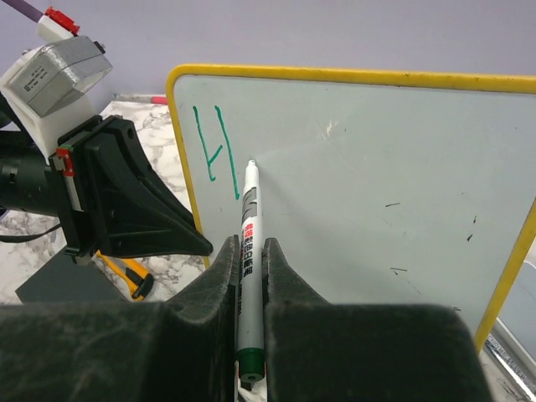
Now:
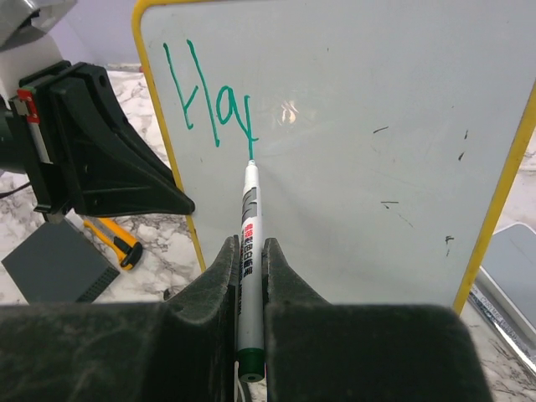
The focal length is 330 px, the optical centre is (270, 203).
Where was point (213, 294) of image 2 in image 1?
on the gripper
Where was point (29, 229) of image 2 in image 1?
[43, 257]
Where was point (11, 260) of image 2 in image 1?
[24, 290]
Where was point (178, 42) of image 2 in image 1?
[207, 106]
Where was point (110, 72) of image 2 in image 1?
[122, 102]
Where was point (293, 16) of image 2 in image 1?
[314, 92]
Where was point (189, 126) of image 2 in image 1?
[212, 179]
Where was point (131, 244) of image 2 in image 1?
[143, 276]
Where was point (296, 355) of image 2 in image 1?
on the gripper
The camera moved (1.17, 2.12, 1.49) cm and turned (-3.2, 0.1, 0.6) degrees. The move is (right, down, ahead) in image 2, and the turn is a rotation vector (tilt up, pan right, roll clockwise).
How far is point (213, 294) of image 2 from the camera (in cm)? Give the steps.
In image 1: it moves with the camera, so can't triangulate
Depth ≈ 8.7 cm
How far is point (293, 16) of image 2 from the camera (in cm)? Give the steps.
In image 1: (314, 92)
Lens distortion: small
With the camera's turn undone = (314, 92) rotated by (3.2, -0.1, -0.6) degrees = (313, 71)
Shift in y = 71 - 16 = 55 px
Pixels from centre = 71 - 203 = -132 px
Depth = (focal length × move down - pixels from centre × move ahead) / shift = (330 × 2.12 - (-132) × 1.49) / 55 = (699.6 - (-196.68)) / 55 = 896.28 / 55 = 16.3 cm
